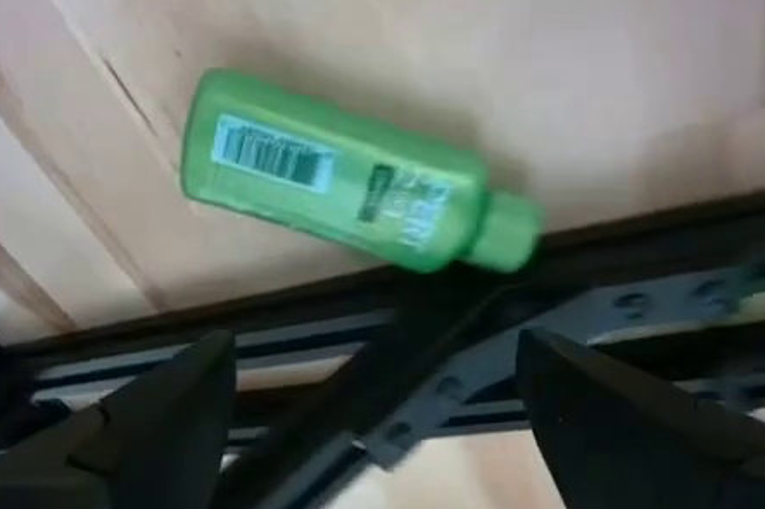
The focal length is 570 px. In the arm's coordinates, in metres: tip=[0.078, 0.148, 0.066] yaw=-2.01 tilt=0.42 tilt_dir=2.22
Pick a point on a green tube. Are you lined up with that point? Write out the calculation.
Green tube: at (347, 173)
Going straight down, the gripper lands at: (418, 195)
Error right in the picture ≈ -0.018 m
Error up in the picture ≈ 0.005 m
Picture right, in the arm's axes = (cos(yaw), sin(yaw)) = (cos(-2.01), sin(-2.01)) = (-0.425, -0.905)
Picture up, in the arm's axes = (-sin(yaw), cos(yaw)) = (0.905, -0.425)
Move = error right * picture right + error up * picture up = -0.018 * (-0.425, -0.905) + 0.005 * (0.905, -0.425) = (0.012, 0.014) m
Goal = tip + move = (0.078, 0.148) + (0.012, 0.014) = (0.090, 0.162) m
Length of the move = sqrt(0.012^2 + 0.014^2) = 0.018 m
Lined up (within 0.02 m)? 0.018 < 0.02, so yes
